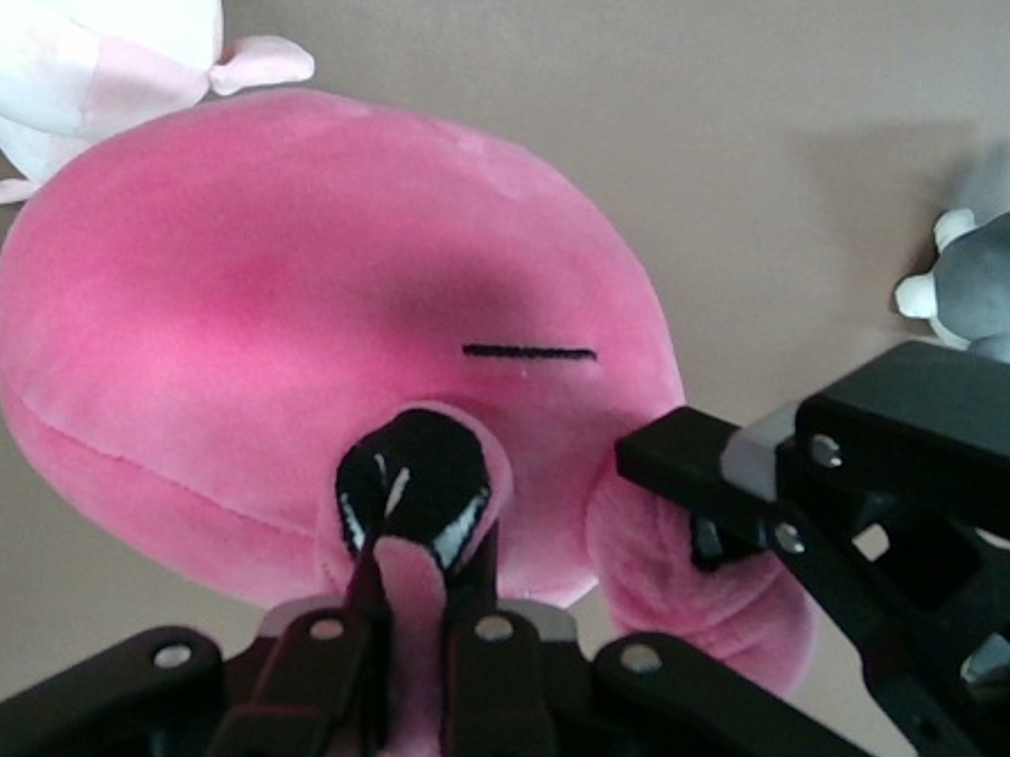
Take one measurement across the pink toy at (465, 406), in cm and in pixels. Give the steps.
True size ≈ 12.1 cm
Endpoints: (160, 560), (657, 311)
Apparent size = √((657 − 160)² + (560 − 311)²) = 556 px
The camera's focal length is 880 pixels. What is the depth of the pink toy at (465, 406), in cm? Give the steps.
Depth = focal length × true size / apparent size = 880 × 12.1 / 556 = 19.2 cm
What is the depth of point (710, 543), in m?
0.180
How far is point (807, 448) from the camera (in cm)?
17.0
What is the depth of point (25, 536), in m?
0.498
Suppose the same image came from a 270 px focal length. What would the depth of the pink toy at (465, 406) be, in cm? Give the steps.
Depth = focal length × true size / apparent size = 270 × 12.1 / 556 = 5.9 cm
